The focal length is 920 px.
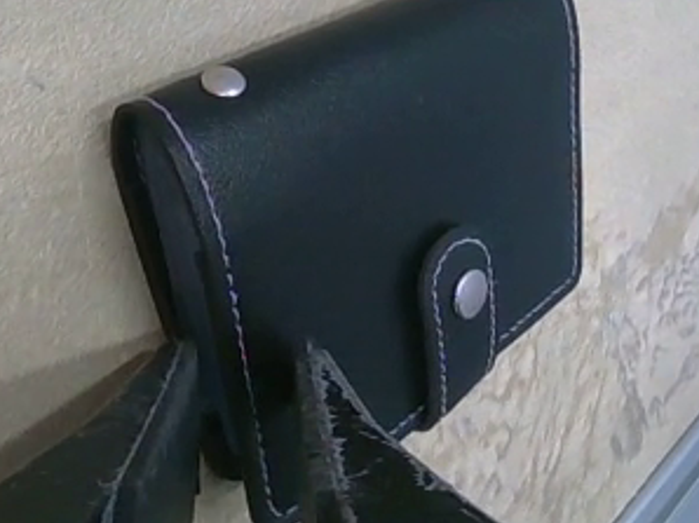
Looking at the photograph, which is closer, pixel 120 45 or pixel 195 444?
pixel 195 444

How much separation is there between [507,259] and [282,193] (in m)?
0.07

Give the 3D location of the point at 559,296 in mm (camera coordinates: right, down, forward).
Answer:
(47, 8, 209)

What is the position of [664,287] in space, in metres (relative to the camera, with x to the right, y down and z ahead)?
(0.100, 0.008, 0.299)

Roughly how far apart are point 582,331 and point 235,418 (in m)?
0.15

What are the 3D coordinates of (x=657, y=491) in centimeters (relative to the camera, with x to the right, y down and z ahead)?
(10.1, 7.6, 31.1)

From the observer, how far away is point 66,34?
0.13 meters

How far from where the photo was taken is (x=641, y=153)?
273mm

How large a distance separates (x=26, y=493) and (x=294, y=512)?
26 millimetres

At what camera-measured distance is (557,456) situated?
26.0 cm

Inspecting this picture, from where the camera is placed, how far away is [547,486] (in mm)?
258

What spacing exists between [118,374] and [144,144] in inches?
1.51

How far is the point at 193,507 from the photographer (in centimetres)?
8.4

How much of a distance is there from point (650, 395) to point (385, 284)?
170 mm

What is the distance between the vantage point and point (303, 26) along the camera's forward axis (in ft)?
0.54

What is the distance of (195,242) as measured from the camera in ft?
0.44

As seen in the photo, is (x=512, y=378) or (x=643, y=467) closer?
(x=512, y=378)

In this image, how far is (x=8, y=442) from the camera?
13.2 cm

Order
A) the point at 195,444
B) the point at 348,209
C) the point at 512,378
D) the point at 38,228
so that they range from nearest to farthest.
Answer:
the point at 195,444
the point at 38,228
the point at 348,209
the point at 512,378

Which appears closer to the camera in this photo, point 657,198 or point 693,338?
point 657,198

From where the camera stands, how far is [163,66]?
0.468ft

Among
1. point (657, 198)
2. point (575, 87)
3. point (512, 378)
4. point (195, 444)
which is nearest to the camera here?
point (195, 444)
